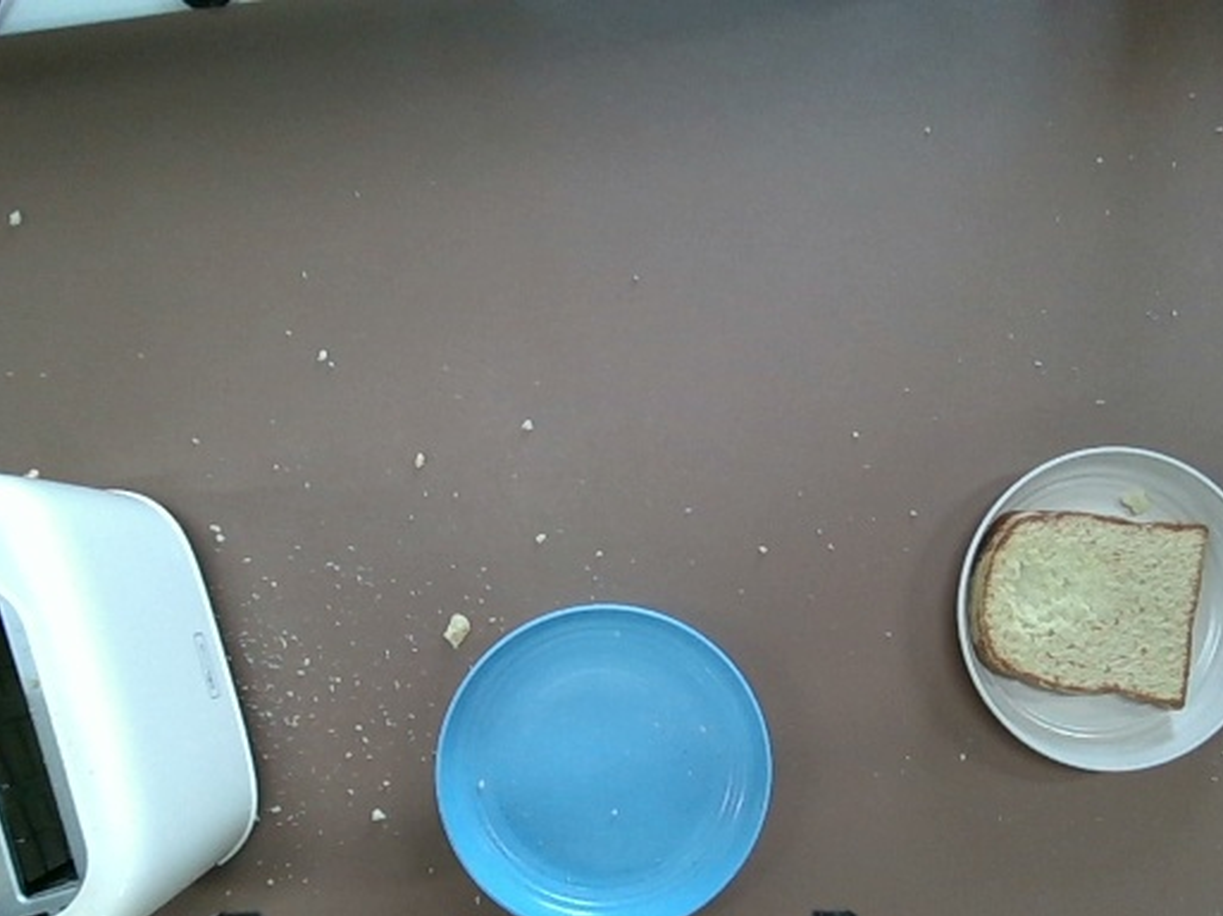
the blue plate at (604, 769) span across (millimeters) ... 198
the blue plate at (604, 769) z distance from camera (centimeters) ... 56.2
